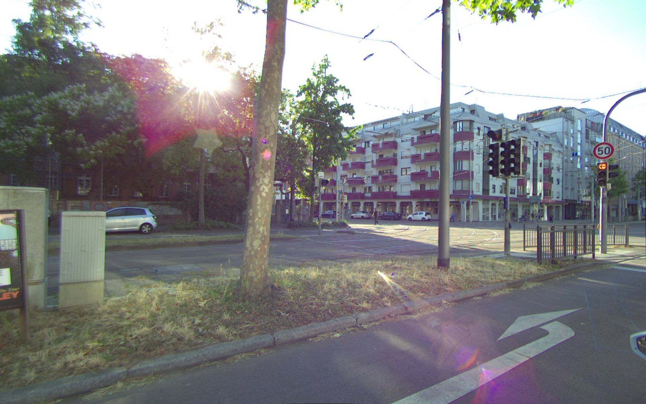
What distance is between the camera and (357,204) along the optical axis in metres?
68.9

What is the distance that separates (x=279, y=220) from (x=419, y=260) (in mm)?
24420

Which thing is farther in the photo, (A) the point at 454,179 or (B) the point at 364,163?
(B) the point at 364,163

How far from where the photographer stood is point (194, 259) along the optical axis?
9588mm

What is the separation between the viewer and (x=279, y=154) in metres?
30.6

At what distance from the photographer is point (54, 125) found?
20.9 meters

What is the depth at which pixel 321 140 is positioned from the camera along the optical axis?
27973mm

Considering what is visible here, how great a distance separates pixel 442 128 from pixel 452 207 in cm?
5048

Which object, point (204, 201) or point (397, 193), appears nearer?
point (204, 201)

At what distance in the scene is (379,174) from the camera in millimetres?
58023

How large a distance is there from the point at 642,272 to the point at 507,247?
5063 mm

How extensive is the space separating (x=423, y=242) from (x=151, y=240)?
11210 mm

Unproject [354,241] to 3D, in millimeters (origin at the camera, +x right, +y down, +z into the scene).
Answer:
(1351, 1630, 15305)

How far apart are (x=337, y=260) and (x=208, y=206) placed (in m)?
20.8

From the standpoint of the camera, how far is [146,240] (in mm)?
12467

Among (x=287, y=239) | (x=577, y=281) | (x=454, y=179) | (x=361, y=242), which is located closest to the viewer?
(x=577, y=281)

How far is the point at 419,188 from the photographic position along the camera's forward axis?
52623 millimetres

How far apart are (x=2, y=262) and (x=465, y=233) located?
20.7 metres

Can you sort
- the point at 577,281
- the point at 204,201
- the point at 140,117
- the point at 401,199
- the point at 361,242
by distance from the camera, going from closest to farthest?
the point at 577,281, the point at 361,242, the point at 140,117, the point at 204,201, the point at 401,199

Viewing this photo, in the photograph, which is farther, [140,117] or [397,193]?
[397,193]

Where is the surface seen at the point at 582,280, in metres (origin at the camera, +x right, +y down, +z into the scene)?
(5.36, 1.52, 6.91)

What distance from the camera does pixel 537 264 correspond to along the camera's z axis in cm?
780

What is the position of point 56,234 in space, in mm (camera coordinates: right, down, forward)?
(-3265, 350, 4025)
